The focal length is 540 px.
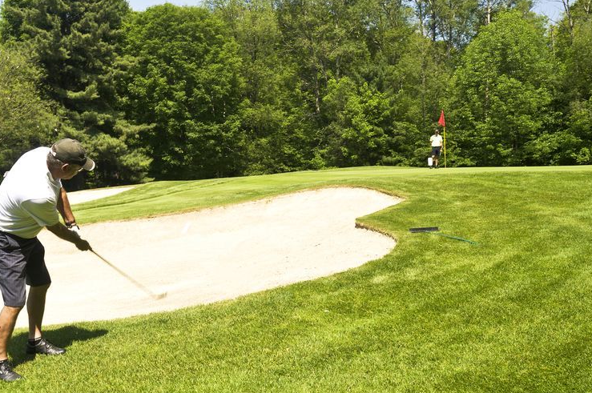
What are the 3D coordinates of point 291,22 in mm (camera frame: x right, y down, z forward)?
(-433, -17867, 55988)

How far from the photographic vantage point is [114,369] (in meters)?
5.42

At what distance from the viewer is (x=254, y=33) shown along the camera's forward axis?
181ft

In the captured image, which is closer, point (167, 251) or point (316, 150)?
point (167, 251)

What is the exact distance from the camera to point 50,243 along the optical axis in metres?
14.4

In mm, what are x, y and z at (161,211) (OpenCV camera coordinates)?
(-3966, 448, 15881)

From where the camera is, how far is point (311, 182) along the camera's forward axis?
18.6 metres

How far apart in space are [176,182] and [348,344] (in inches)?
859

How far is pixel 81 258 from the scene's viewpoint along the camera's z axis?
1322 cm

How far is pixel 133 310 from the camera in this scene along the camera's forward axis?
8803 mm

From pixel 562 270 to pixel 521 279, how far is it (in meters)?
0.68

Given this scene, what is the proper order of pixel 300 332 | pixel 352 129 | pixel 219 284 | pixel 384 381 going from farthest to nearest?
1. pixel 352 129
2. pixel 219 284
3. pixel 300 332
4. pixel 384 381

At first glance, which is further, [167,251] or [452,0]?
[452,0]

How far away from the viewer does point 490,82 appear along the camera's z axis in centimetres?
4629

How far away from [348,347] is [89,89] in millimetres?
43824

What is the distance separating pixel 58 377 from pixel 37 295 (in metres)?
1.41

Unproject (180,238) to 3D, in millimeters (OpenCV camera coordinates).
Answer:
(-3031, 1114, 14168)

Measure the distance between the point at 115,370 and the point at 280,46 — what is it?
5552cm

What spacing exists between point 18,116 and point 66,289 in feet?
97.1

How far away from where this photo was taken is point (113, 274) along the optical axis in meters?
11.9

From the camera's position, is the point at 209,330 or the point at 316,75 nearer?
the point at 209,330

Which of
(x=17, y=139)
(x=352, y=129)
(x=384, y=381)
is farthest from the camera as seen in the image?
(x=352, y=129)

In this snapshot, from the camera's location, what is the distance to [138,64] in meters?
48.8
